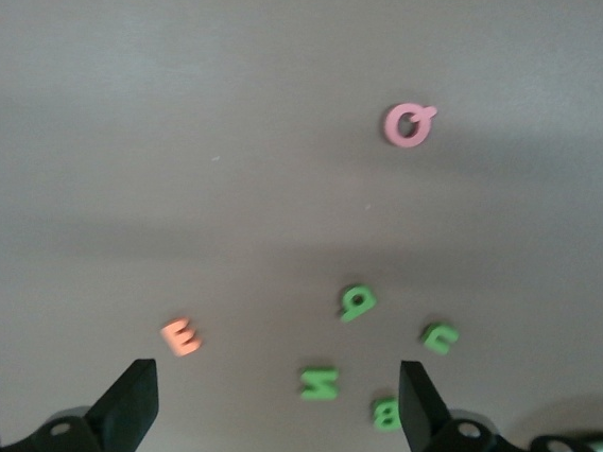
<question>From the camera, how far is point <247, 201>? In cm, please.</question>
<answer>33.1 centimeters</answer>
<question>Find the difference in distance from the camera, point <107, 294> versus point <359, 71>. In cm, please.</question>
<answer>5.4 centimeters</answer>
<question>What's the depth of point <75, 372> in this frame? In cm, please.</question>
<answer>38.0 centimeters</answer>
<question>How much distance separates the camera from point <231, 448>? In cm, please.</question>
<answer>40.4 centimeters</answer>
